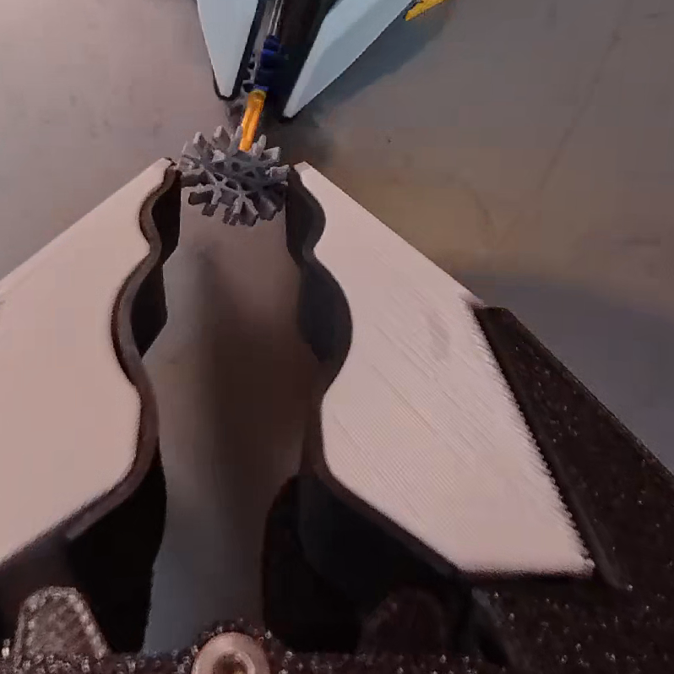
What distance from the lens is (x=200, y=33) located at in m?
0.163

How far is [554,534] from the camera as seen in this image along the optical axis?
74mm

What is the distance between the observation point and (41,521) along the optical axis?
6.7cm

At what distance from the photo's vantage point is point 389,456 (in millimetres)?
78

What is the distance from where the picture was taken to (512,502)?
0.076m

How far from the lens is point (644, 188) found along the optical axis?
0.174 m

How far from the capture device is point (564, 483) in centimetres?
7.9

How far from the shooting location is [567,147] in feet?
0.568
